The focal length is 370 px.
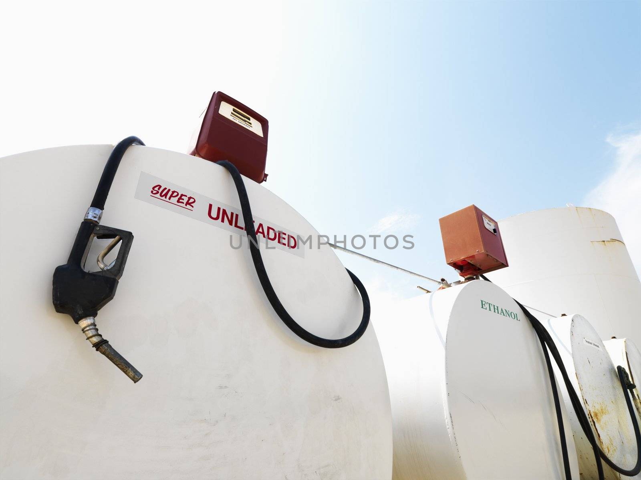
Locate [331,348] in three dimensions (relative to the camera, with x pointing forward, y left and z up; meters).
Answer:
(1.12, -0.03, -0.33)

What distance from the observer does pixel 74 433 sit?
28.3 inches

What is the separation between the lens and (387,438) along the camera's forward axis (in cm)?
123

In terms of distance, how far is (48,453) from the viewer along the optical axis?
690 millimetres

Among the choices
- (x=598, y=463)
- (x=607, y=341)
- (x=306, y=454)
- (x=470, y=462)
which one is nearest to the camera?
(x=306, y=454)

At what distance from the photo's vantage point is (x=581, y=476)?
2.58 meters

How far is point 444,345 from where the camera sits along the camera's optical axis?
5.53ft

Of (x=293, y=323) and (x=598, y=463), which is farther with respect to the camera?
(x=598, y=463)

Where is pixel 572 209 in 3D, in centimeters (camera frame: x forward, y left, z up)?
(570, -385, 47)

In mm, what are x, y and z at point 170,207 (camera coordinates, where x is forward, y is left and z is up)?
(1031, 415, 90)

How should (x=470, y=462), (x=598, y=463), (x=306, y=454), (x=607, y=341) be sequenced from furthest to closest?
(x=607, y=341) → (x=598, y=463) → (x=470, y=462) → (x=306, y=454)

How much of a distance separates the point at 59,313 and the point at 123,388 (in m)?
0.20

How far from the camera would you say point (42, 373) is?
0.71 metres

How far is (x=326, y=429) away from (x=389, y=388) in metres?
0.85

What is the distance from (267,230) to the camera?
4.05ft

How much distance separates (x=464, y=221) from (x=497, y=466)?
1437mm

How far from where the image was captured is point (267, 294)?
1029mm

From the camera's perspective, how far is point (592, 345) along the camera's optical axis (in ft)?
9.95

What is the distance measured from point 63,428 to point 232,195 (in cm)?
74

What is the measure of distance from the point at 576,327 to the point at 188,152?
3.06 meters

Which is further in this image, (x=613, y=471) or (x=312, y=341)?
(x=613, y=471)

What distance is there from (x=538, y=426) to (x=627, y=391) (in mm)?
1724

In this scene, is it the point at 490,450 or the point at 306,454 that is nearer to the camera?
the point at 306,454
